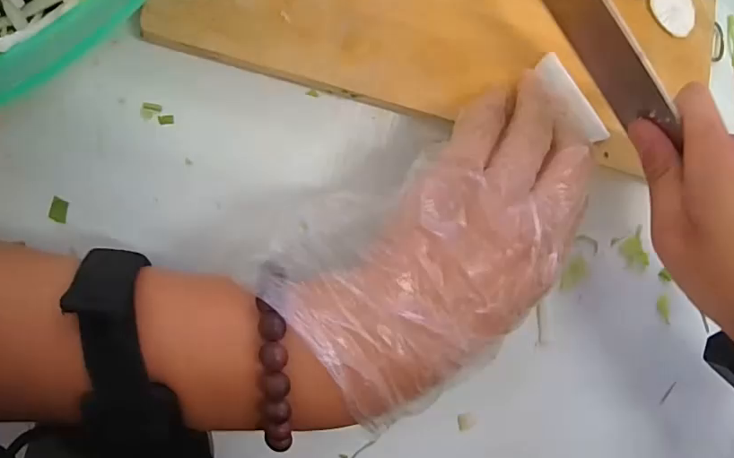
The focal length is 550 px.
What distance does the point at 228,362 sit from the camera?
178 mm

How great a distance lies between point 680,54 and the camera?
0.277 m

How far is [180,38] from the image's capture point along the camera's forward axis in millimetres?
213

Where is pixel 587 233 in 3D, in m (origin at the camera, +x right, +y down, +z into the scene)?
(0.124, 0.004, 0.295)

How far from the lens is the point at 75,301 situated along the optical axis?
0.160 metres

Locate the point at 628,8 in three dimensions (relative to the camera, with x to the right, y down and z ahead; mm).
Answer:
(143, -122, 263)

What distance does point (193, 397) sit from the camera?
17.5 cm

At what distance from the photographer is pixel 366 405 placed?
18.7cm

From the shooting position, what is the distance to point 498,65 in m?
0.248

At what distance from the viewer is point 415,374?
0.196 m

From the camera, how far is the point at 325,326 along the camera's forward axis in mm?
181
